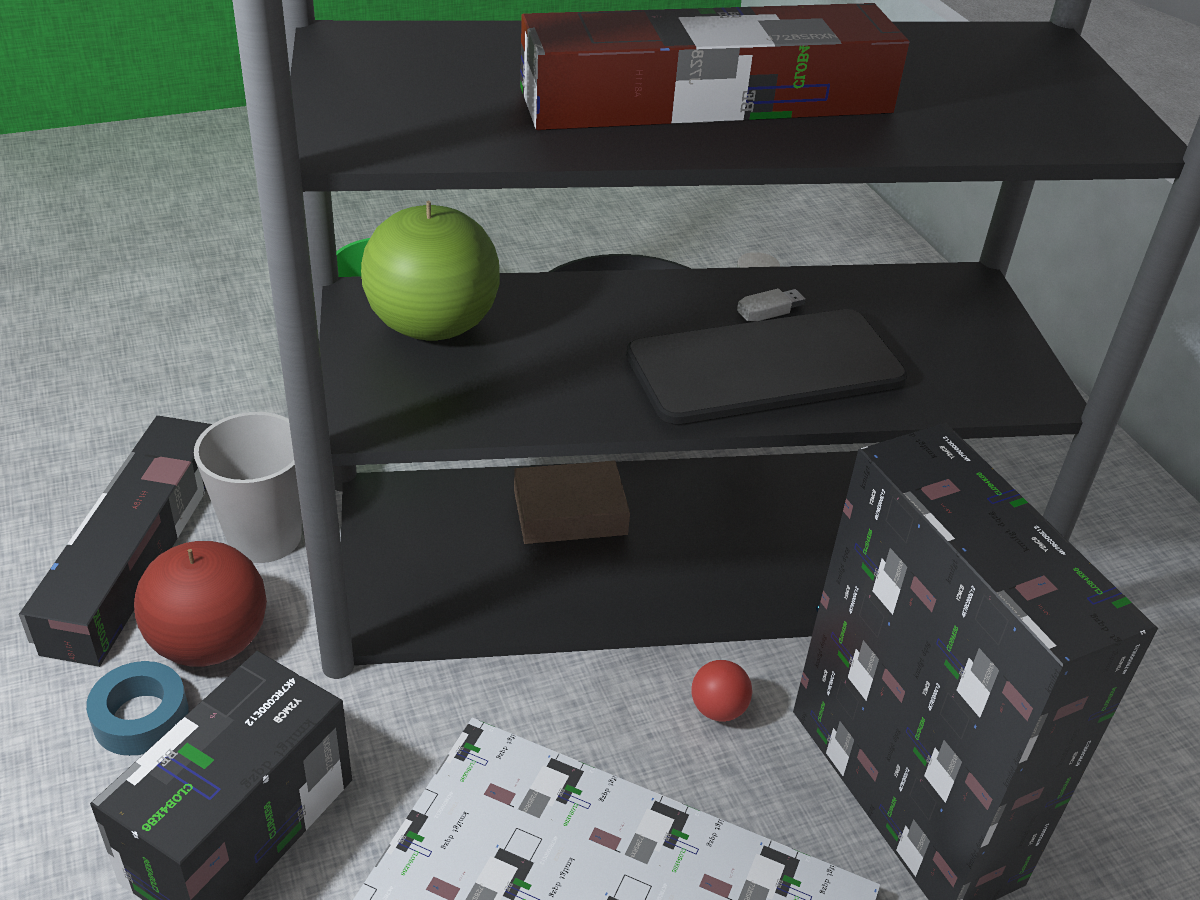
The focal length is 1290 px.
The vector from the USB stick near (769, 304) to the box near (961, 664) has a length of 0.273 metres.
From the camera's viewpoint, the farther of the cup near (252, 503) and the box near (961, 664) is the cup.
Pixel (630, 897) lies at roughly 0.679 metres from the camera.
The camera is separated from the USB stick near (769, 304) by 0.797 metres.
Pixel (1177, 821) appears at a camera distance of 0.747 metres.
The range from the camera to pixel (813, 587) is 0.860 metres.
